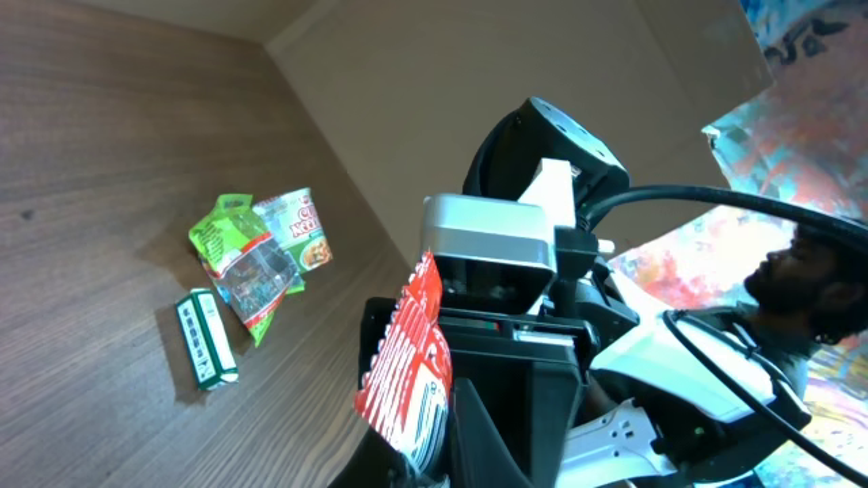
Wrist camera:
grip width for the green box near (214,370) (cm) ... 4
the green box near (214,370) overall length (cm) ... 10
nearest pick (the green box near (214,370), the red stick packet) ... red stick packet
